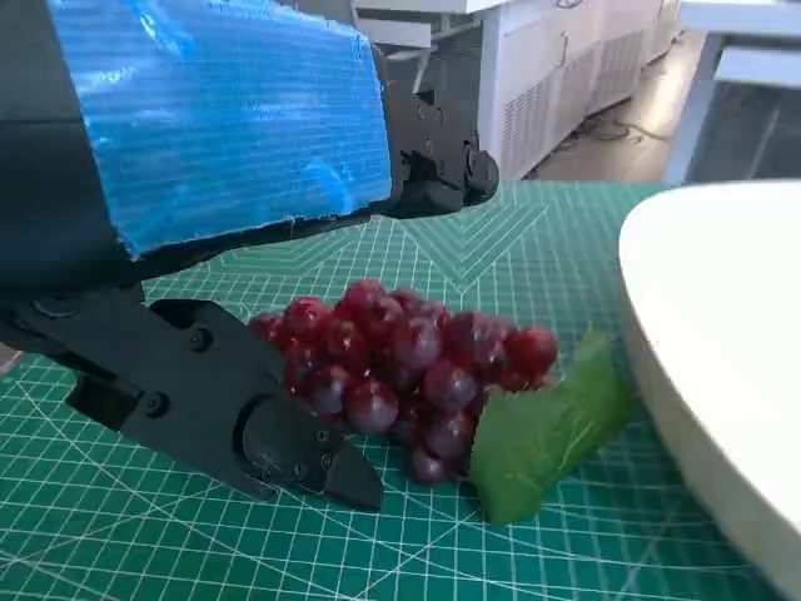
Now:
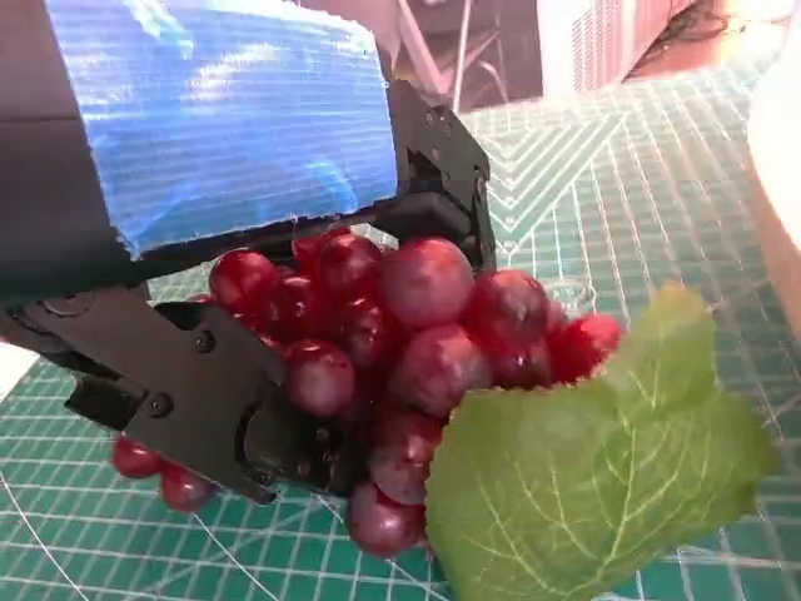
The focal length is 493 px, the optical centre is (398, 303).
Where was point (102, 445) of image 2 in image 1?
hidden
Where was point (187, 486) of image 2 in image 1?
hidden
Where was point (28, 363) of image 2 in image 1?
hidden
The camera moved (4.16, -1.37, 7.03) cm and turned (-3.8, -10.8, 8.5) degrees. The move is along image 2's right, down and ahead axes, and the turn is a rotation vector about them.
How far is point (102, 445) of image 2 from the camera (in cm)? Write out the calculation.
Same point in image 1: hidden, so can't triangulate
Estimated depth: about 20.0 cm
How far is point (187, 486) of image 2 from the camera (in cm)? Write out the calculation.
Same point in image 1: hidden, so can't triangulate
Estimated depth: about 14.9 cm
